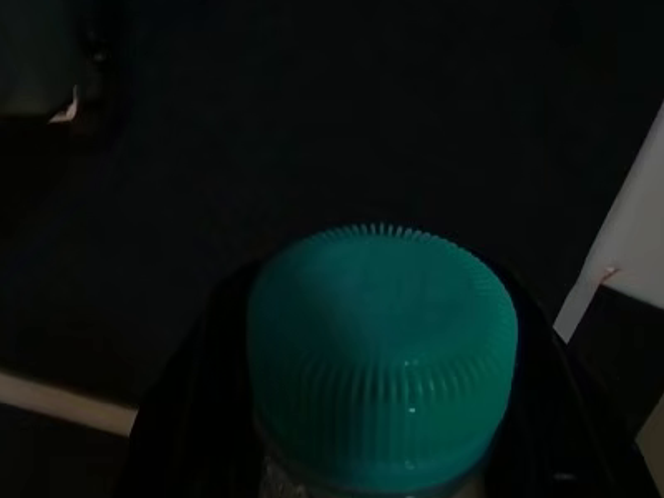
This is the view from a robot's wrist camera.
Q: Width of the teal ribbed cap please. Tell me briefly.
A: Maybe 27 mm.
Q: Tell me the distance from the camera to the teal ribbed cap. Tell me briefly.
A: Depth: 67 mm.
